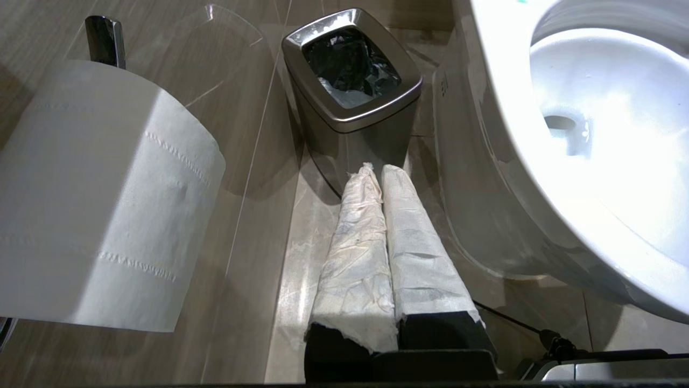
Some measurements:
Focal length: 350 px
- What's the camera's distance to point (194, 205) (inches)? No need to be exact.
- Roughly 7 in
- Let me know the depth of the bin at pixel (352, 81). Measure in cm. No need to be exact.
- Roughly 66 cm
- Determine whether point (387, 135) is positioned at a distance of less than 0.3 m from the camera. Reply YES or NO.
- NO
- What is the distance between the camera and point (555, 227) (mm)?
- Roughly 328 mm
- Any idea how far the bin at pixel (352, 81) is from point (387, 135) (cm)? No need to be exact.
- Roughly 14 cm
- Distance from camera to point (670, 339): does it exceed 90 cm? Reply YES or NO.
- NO
